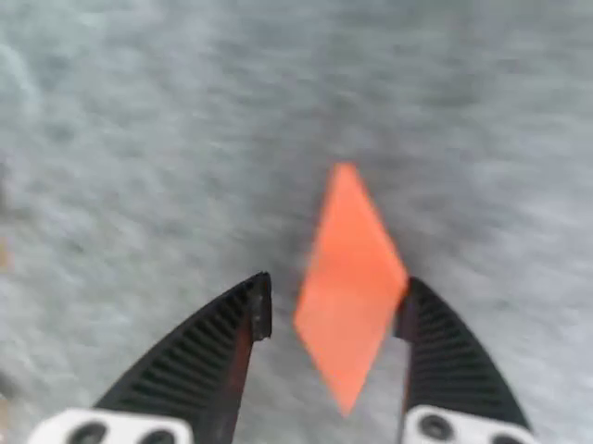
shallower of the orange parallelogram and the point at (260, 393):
orange parallelogram
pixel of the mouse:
not in view
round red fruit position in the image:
no round red fruit in this image
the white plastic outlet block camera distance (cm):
not in view
